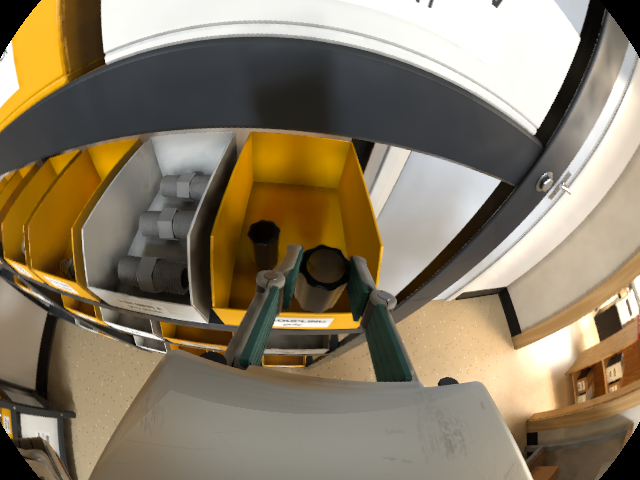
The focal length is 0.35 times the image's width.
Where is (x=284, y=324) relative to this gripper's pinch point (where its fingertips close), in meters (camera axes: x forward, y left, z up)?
(0.068, 0.044, -0.071)

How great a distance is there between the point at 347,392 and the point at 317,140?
358 millimetres

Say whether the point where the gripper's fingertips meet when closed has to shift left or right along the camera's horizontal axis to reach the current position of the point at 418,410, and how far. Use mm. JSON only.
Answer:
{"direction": "right", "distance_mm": 21}

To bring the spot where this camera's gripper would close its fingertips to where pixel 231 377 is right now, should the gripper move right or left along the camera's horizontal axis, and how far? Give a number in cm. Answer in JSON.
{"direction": "left", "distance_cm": 2.4}

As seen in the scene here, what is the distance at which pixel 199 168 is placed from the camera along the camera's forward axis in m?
0.359

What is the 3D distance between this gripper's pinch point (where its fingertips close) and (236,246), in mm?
180

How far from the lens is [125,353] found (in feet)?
2.389

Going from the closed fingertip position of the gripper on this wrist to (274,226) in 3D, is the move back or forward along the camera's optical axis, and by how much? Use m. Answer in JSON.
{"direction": "forward", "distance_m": 0.102}

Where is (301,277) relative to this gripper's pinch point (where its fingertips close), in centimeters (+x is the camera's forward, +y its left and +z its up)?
(-0.2, 1.8, -0.3)

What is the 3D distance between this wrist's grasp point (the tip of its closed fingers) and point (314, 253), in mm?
19

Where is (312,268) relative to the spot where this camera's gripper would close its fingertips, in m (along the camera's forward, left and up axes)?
(0.030, 0.010, 0.000)

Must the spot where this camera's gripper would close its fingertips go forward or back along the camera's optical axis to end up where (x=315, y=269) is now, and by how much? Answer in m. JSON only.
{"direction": "forward", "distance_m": 0.034}

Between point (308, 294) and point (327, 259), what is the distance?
3.6 centimetres

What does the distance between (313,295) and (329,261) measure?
1.37 inches

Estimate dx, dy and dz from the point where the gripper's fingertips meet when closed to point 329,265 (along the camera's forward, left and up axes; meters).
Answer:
(0.025, -0.005, 0.003)

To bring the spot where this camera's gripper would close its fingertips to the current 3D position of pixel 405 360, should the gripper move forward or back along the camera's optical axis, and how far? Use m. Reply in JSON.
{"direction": "back", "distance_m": 0.092}

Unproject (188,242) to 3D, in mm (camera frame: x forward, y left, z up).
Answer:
(187, 126, -2)

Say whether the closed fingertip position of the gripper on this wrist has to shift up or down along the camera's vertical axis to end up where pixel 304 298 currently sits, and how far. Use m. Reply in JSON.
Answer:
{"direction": "down", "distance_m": 0.023}

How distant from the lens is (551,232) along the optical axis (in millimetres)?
727

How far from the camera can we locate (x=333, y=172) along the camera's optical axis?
15.58 inches
